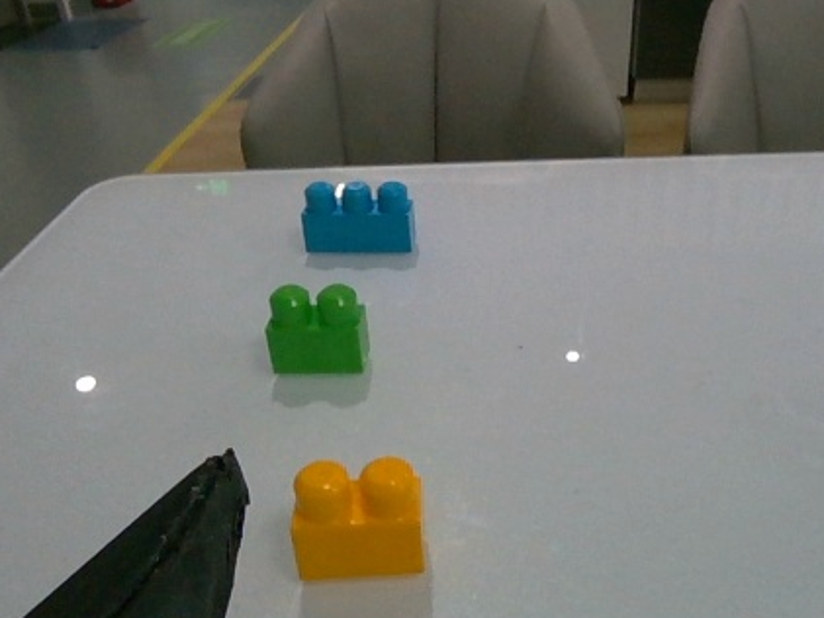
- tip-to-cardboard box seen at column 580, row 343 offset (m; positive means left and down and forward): not in view
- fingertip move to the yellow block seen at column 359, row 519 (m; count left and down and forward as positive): (+0.060, +0.217, +0.189)
